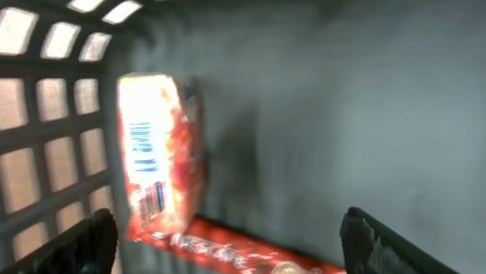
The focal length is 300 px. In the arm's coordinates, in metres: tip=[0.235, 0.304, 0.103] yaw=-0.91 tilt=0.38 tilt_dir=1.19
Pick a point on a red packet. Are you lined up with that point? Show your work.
Red packet: pixel (224, 250)
Going straight down, the gripper lands at: (256, 158)
Error right in the image ≈ -0.017 m
Error up in the image ≈ -0.056 m
Image right, in the arm's axes = (cos(yaw), sin(yaw)) = (cos(-0.91), sin(-0.91)) = (0.614, -0.790)
Image up, in the arm's axes = (-sin(yaw), cos(yaw)) = (0.790, 0.614)
Move = error right × image right + error up × image up = -0.017 × (0.614, -0.790) + (-0.056) × (0.790, 0.614) = (-0.055, -0.021) m
Target = tip + move = (0.235, 0.304) + (-0.055, -0.021) = (0.180, 0.283) m
Distance to move = √((-0.055)² + (-0.021)²) = 0.059 m
Lined up (within 0.02 m)? 0.059 ≥ 0.02, so no
